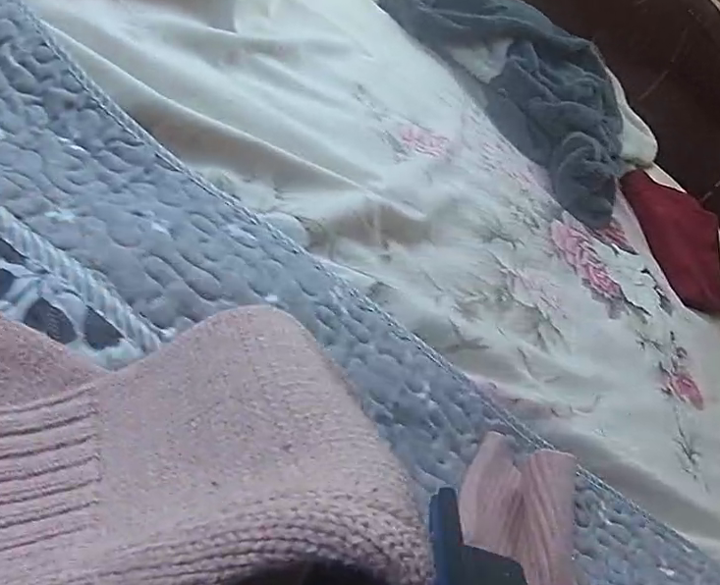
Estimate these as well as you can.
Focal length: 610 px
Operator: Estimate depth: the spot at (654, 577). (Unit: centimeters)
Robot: 45.4 centimeters.
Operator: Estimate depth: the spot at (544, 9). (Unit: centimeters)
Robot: 142.2 centimeters.
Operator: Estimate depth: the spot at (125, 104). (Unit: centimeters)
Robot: 40.4 centimeters.
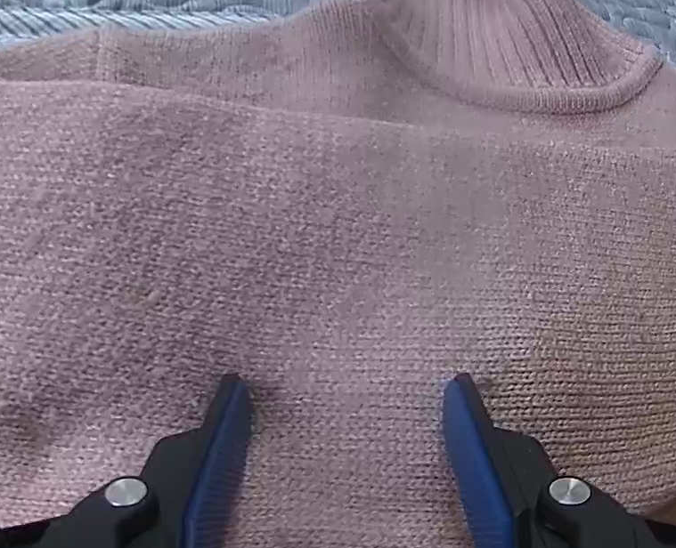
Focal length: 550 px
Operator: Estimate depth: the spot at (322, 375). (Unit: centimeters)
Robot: 12.6 centimeters.
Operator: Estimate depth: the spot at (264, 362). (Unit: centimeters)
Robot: 12.4 centimeters.
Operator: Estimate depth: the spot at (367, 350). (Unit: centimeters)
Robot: 13.1 centimeters.
